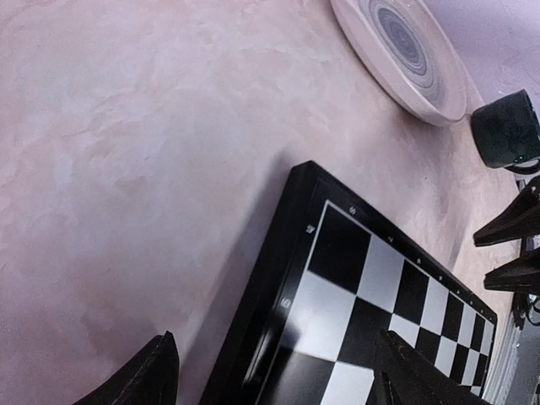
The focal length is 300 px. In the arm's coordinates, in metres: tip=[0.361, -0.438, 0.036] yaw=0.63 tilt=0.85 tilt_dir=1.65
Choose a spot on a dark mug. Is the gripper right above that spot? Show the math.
Dark mug: pixel (504, 126)
Where the gripper would land: (263, 346)
Error right in the picture ≈ 0.306 m
Error up in the picture ≈ 0.172 m
Picture right, in the arm's axes = (cos(yaw), sin(yaw)) = (cos(0.63), sin(0.63)) = (0.808, 0.589)
Picture up, in the arm's axes = (-sin(yaw), cos(yaw)) = (-0.589, 0.808)
Move = error right × picture right + error up × picture up = 0.306 × (0.808, 0.589) + 0.172 × (-0.589, 0.808) = (0.146, 0.319) m
Goal = tip + move = (0.361, -0.438) + (0.146, 0.319) = (0.507, -0.119) m
Distance to move = √(0.146² + 0.319²) = 0.351 m
Lined up (within 0.02 m)? 0.351 ≥ 0.02, so no
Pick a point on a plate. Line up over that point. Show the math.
Plate: pixel (396, 35)
Where the gripper would land: (263, 346)
Error right in the picture ≈ 0.141 m
Error up in the picture ≈ 0.225 m
Picture right, in the arm's axes = (cos(yaw), sin(yaw)) = (cos(0.63), sin(0.63)) = (0.808, 0.589)
Picture up, in the arm's axes = (-sin(yaw), cos(yaw)) = (-0.589, 0.808)
Move = error right × picture right + error up × picture up = 0.141 × (0.808, 0.589) + 0.225 × (-0.589, 0.808) = (-0.019, 0.265) m
Goal = tip + move = (0.361, -0.438) + (-0.019, 0.265) = (0.342, -0.173) m
Distance to move = √((-0.019)² + 0.265²) = 0.266 m
Lined up before the move (within 0.02 m)? 0.266 ≥ 0.02, so no
